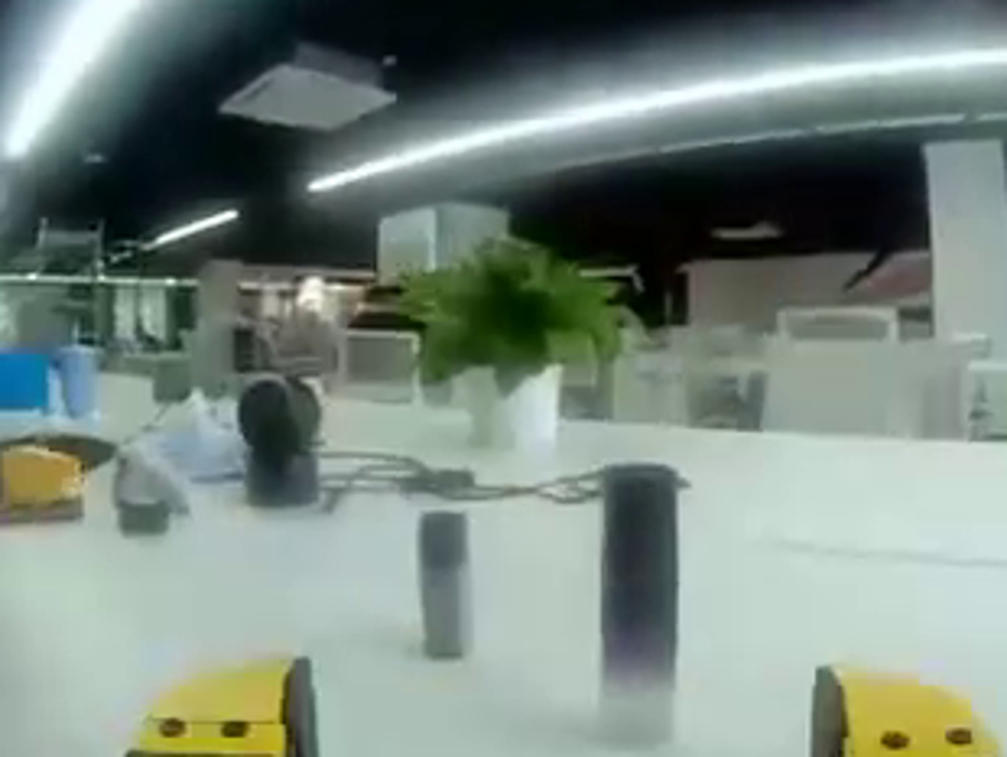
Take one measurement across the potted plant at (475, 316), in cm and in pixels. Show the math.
Physical span ≈ 25.5 cm
Opposite edges: (420, 277), (557, 376)
Span in the image = √((557 − 420)² + (376 − 277)²) = 169 px
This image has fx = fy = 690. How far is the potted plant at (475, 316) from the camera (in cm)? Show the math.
Depth = focal length × physical span ÷ span in the image = 690 × 25.5 ÷ 169 = 104.1 cm
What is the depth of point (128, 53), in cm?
298.3
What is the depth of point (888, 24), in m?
3.129
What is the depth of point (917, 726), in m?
0.077
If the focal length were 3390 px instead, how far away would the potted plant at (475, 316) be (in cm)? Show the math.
Depth = focal length × physical span ÷ span in the image = 3390 × 25.5 ÷ 169 = 511.5 cm
